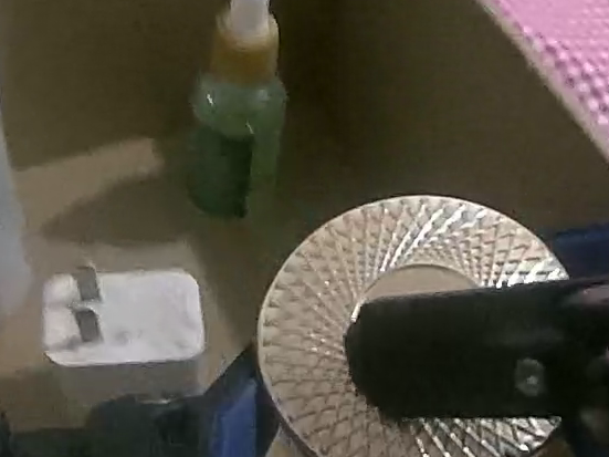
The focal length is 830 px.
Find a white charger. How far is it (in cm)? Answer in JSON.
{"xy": [126, 332], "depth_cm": 20.9}
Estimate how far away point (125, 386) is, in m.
0.216
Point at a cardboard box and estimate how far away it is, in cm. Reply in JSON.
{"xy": [492, 32], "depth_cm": 23.5}
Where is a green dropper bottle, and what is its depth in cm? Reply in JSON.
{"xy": [237, 112], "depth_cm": 26.3}
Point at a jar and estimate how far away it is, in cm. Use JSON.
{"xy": [322, 353], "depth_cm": 13.4}
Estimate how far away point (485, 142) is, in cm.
25.1
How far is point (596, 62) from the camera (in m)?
0.399
